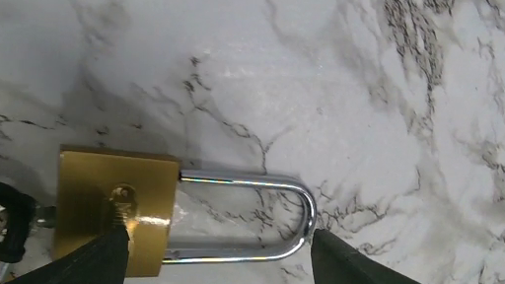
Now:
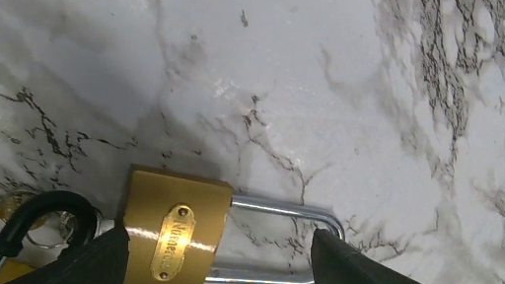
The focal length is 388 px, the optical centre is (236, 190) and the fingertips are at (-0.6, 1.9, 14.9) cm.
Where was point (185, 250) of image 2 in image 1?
[134, 233]
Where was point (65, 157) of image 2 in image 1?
out of view
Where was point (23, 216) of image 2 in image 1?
out of view
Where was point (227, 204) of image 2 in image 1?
[176, 180]
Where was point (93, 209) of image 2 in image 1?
[26, 197]
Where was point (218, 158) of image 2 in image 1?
[161, 130]
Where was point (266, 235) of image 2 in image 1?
[229, 209]
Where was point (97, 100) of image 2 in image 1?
[11, 76]
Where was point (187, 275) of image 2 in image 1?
[142, 259]
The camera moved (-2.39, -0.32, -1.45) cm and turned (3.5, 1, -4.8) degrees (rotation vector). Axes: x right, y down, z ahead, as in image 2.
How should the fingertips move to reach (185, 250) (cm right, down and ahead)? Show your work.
Same point in image 1: (134, 233)
Lens distortion: small
Without the rotation = (134, 233) rotated by (-3.5, -1, 4.8) degrees = (122, 248)
Disparity in x = 122 - 185 = -63 px
Pixels from centre = 122 - 236 = -114 px
Depth = (focal length × move right - pixels from centre × move ahead) / disparity = (388 × (-2.39) - (-114) × (-1.45)) / (-63) = (-927.32 - 165.3) / (-63) = -1092.62 / (-63) = 17.3 cm
Right of the camera = (x - centre x) × depth / focal length = (185 - 236) × 17.3 / 388 = -2.3 cm
Down from the camera = (y - centre y) × depth / focal length = (250 - 190) × 17.3 / 388 = 2.7 cm
Offset = (right, down, depth) - fingertips = (-2.3, 2.7, 17.3) - (-0.6, 1.9, 14.9) = (-1.7, 0.8, 2.4) cm
Would closing now pinch that exact spot? no
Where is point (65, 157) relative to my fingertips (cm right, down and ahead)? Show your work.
Same point in image 1: out of view, so can't triangulate
Estimated depth ≈ 15.4 cm
Right of the camera = (x - centre x) × depth / focal length = (65 - 236) × 15.4 / 388 = -6.8 cm
Down from the camera = (y - centre y) × depth / focal length = (157 - 190) × 15.4 / 388 = -1.3 cm
Offset = (right, down, depth) - fingertips = (-6.8, -1.3, 15.4) - (-0.6, 1.9, 14.9) = (-6.2, -3.2, 0.5) cm
Would closing now pinch that exact spot? no
